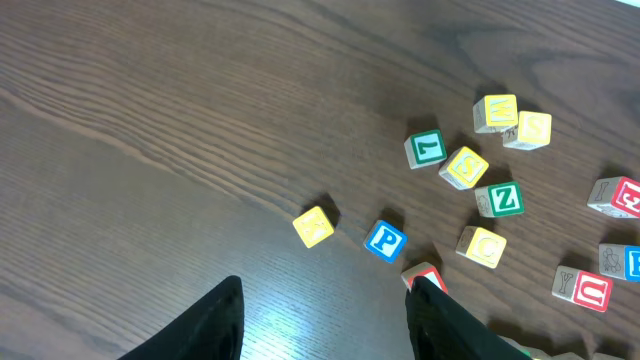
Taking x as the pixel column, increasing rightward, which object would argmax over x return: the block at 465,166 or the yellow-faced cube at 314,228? the block
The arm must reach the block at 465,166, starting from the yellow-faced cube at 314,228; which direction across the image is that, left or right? right
